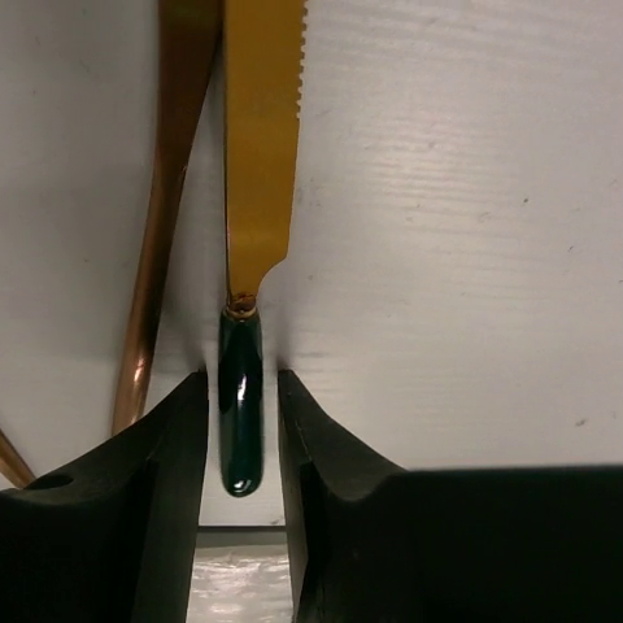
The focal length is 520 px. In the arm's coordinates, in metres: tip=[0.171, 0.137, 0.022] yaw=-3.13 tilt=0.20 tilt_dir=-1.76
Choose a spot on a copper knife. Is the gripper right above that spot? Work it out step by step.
Copper knife: at (161, 234)
Spot straight below the gripper: (242, 381)
Gap right in the picture ≈ -0.016 m
Gap up in the picture ≈ 0.051 m
Picture right, in the arm's axes = (cos(yaw), sin(yaw)) = (cos(-3.13), sin(-3.13)) = (-1.000, -0.012)
Picture up, in the arm's axes = (-sin(yaw), cos(yaw)) = (0.012, -1.000)
Move = gap right × picture right + gap up × picture up = -0.016 × (-1.000, -0.012) + 0.051 × (0.012, -1.000) = (0.017, -0.051) m
Goal = tip + move = (0.171, 0.137) + (0.017, -0.051) = (0.188, 0.086) m
Length of the move = √(0.017² + (-0.051)²) = 0.054 m
Lined up (within 0.02 m)? 0.054 ≥ 0.02, so no
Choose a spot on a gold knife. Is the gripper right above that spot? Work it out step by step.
Gold knife: at (261, 156)
Spot straight below the gripper: (242, 381)
Gap right in the picture ≈ 0.006 m
Gap up in the picture ≈ 0.071 m
Picture right, in the arm's axes = (cos(yaw), sin(yaw)) = (cos(-3.13), sin(-3.13)) = (-1.000, -0.012)
Picture up, in the arm's axes = (-sin(yaw), cos(yaw)) = (0.012, -1.000)
Move = gap right × picture right + gap up × picture up = 0.006 × (-1.000, -0.012) + 0.071 × (0.012, -1.000) = (-0.005, -0.071) m
Goal = tip + move = (0.171, 0.137) + (-0.005, -0.071) = (0.166, 0.066) m
Length of the move = √((-0.005)² + (-0.071)²) = 0.071 m
Lined up (within 0.02 m)? 0.071 ≥ 0.02, so no
